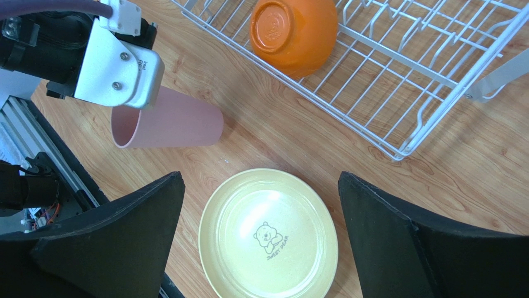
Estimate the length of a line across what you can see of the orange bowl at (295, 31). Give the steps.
True size ≈ 10.0 cm
Edges: (250, 39), (335, 39)
Size in the image = 335 - 250 = 85 px
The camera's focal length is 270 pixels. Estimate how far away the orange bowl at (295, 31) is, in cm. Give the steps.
Distance = focal length × true size / size in the image = 270 × 10.0 / 85 = 31.8 cm
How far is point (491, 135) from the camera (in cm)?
31.6
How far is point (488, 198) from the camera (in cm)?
30.8
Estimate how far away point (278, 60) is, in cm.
31.6
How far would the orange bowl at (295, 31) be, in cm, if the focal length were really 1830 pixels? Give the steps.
Distance = focal length × true size / size in the image = 1830 × 10.0 / 85 = 215.3 cm
